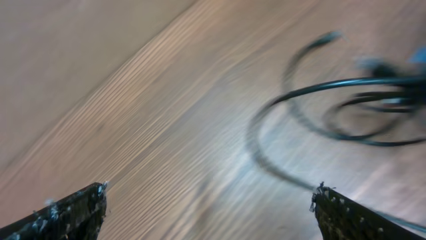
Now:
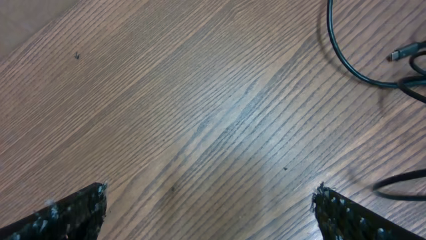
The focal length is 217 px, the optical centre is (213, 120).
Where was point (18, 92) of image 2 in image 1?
[55, 158]
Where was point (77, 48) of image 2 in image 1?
[101, 119]
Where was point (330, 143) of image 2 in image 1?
hidden
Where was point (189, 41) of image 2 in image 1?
[190, 109]
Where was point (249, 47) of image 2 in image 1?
[241, 111]
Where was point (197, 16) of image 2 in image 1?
[196, 87]
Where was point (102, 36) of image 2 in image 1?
[121, 108]
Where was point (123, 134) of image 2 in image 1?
[135, 193]
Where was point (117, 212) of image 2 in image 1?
out of view
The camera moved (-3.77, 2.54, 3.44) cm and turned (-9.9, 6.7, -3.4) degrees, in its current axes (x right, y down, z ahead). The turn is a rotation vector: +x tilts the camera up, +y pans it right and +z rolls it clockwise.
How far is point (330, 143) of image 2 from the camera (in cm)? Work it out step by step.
Same point in image 1: hidden, so can't triangulate
Depth ≈ 22.9 cm
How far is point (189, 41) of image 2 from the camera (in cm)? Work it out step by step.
Same point in image 1: (190, 109)
Lens distortion: small
With the camera's turn undone = (190, 109) rotated by (9.9, -6.7, 3.4) degrees = (165, 68)
Disparity in y = 68 - 41 = 27 px
Pixels from centre = 68 - 120 = -52 px
Depth = (focal length × move down - pixels from centre × move ahead) / disparity = (217 × 2.54 - (-52) × 3.44) / 27 = (551.18 - (-178.88)) / 27 = 730.06 / 27 = 27.0 cm
